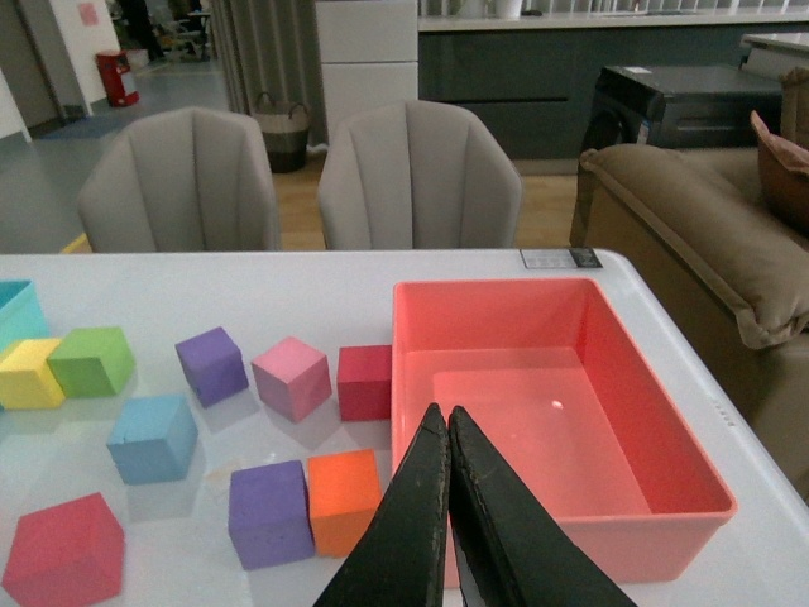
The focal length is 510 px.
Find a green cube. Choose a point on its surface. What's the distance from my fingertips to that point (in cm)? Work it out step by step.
Where the fingertips would meet: at (444, 422), depth ≈ 10.0 cm
Green cube: at (94, 361), depth ≈ 57.6 cm
Forward = object depth - fingertip depth = 57.6 - 10.0 = 47.6 cm
Right of the fingertips ≈ -36.6 cm
Down from the fingertips ≈ 3.7 cm
Total distance = sqrt(forward^2 + right^2 + down^2) = sqrt(47.6^2 + (-36.6)^2 + 3.7^2) = 60.2 cm
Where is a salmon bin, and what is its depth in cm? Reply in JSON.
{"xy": [537, 357], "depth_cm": 65.3}
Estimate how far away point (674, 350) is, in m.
0.669
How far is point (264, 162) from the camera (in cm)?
110.4
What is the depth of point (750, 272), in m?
0.970
